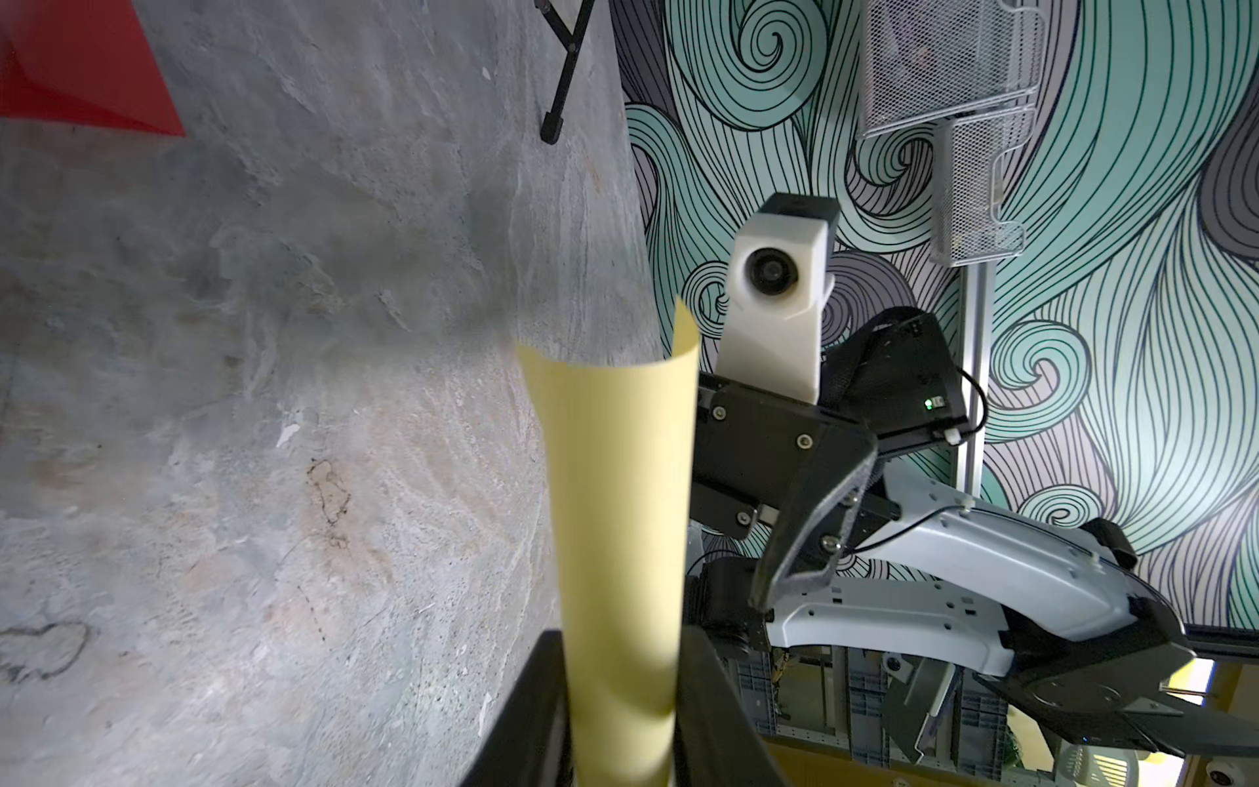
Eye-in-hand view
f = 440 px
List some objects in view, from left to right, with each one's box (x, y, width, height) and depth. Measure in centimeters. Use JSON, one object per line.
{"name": "black metal stand", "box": [534, 0, 60, 145], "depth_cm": 36.1}
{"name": "white mesh basket", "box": [861, 0, 188, 136], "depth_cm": 45.7}
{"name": "white mesh basket", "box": [933, 106, 103, 161], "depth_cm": 46.9}

